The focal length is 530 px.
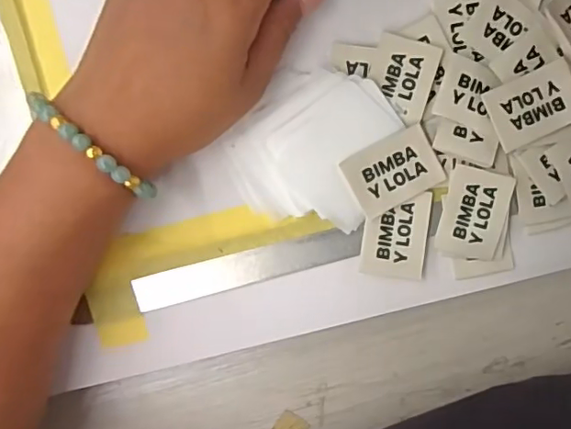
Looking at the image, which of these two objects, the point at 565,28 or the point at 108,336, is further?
the point at 108,336

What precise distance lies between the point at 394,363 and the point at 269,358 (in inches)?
2.89

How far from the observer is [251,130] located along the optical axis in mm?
287

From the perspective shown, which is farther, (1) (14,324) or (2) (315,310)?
(2) (315,310)

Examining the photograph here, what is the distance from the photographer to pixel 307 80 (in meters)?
0.281

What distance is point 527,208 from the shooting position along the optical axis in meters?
0.272

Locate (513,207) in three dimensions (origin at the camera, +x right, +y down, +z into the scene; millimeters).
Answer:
(127, -4, 273)

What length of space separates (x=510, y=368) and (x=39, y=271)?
255 millimetres

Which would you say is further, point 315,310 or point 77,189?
point 315,310

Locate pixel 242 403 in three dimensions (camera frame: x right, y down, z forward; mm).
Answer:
(-21, 111, 324)

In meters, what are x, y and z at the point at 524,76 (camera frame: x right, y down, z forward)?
(0.128, -0.074, 0.261)

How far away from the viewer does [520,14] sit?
260 mm

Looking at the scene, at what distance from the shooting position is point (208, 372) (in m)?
0.324

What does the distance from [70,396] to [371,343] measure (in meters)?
0.169

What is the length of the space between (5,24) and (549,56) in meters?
0.279

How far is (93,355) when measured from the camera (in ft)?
1.014

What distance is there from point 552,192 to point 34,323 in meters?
0.262

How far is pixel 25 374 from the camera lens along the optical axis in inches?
10.86

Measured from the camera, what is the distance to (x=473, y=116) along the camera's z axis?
0.867ft

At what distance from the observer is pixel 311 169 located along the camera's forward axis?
0.280 meters

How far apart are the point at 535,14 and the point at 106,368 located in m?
0.298
